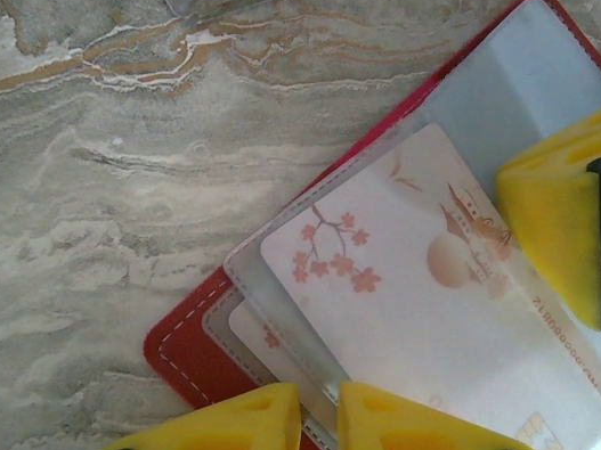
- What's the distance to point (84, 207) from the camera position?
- 9.0cm
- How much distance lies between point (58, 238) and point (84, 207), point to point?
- 0.8cm
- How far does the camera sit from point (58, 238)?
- 8.8cm
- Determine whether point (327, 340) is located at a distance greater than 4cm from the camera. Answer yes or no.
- yes
